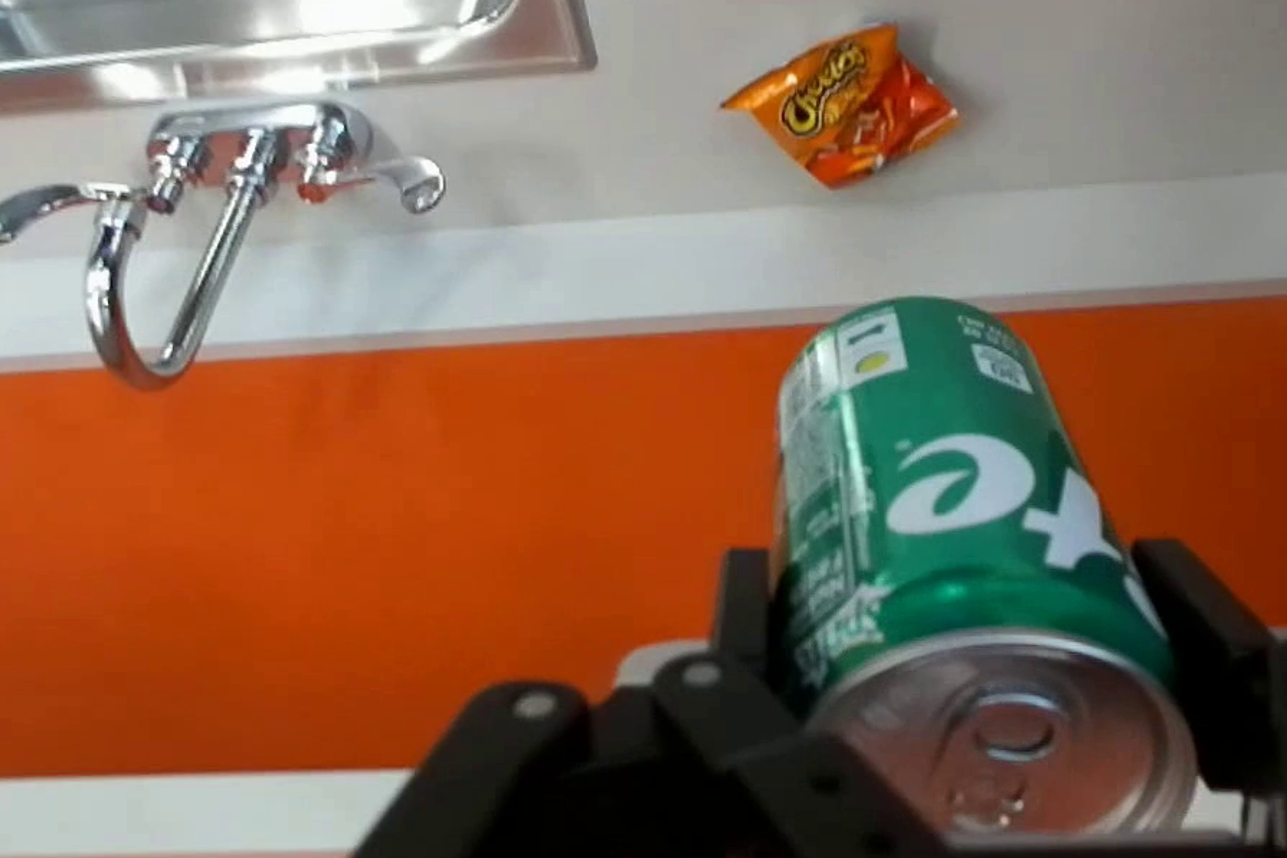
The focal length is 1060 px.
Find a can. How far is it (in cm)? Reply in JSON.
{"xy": [975, 652], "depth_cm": 12.5}
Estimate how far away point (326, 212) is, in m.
0.761
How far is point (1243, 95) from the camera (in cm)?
67.7
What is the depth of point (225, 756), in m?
0.586
